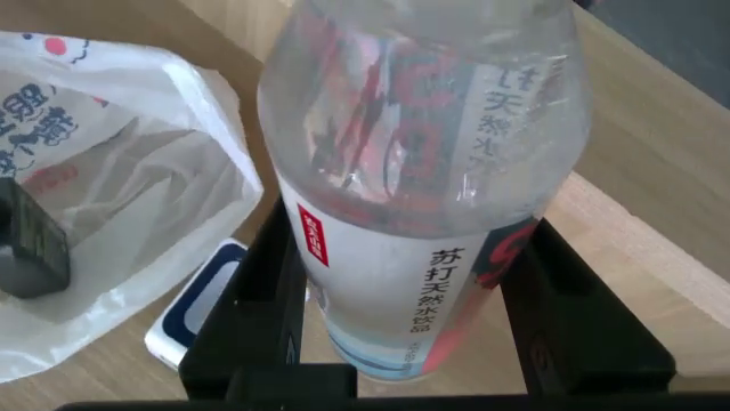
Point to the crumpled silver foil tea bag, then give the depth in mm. crumpled silver foil tea bag not found
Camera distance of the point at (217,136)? 372 mm
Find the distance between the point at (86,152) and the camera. 393 mm
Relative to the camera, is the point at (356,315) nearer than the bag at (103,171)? yes
